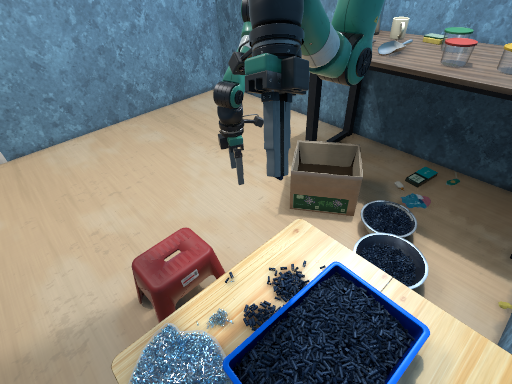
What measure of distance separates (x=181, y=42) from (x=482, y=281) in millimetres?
2811

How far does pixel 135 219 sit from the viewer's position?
5.363ft

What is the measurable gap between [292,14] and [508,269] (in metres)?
1.515

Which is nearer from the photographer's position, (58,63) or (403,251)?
(403,251)

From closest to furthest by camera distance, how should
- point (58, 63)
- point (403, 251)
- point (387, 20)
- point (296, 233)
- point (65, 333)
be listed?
point (296, 233), point (65, 333), point (403, 251), point (387, 20), point (58, 63)

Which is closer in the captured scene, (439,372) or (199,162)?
(439,372)

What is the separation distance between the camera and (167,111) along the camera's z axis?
2753 mm

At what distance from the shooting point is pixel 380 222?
1.430 metres

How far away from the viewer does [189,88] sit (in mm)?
2941

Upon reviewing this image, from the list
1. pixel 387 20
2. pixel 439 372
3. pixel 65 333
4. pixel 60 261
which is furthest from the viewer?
pixel 387 20

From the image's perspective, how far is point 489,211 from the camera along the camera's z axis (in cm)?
154.4

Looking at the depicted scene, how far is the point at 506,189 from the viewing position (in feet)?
5.459

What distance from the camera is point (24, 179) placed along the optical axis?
78.62 inches

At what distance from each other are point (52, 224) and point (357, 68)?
1.786 m

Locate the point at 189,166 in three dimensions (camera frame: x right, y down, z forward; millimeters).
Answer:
(-462, -177, 2017)

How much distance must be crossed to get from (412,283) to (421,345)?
2.481ft

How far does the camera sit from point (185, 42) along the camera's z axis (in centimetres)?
270.2

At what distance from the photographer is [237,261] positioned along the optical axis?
54.23 inches

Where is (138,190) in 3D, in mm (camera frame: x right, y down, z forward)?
(-744, -9, 1838)

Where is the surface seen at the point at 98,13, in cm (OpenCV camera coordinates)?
(-117.2, -132.9, 216.0)

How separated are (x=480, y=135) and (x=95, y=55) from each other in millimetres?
2702

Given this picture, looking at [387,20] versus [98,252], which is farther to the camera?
[387,20]

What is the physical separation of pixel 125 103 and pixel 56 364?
6.963 feet
